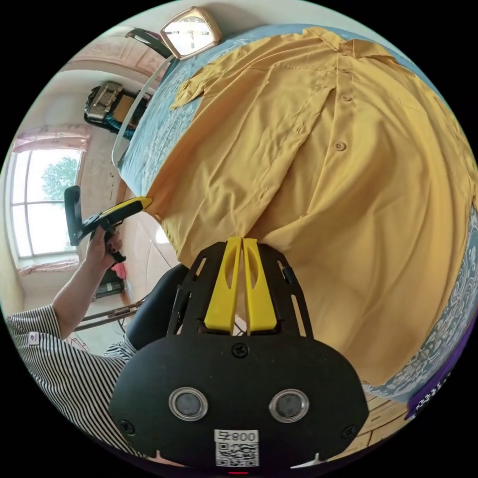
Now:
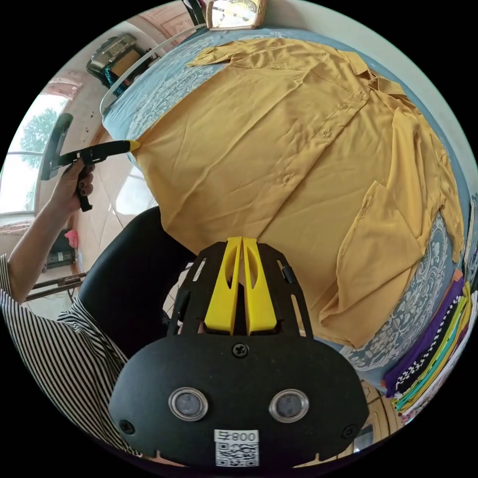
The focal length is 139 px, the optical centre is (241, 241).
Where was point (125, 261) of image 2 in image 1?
[159, 311]
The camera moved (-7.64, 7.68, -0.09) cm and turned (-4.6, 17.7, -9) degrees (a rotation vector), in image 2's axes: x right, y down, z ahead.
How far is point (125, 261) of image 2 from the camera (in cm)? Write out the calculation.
Same point in image 1: (159, 311)
Lens distortion: too large to triangulate
Depth ≈ 22.9 cm
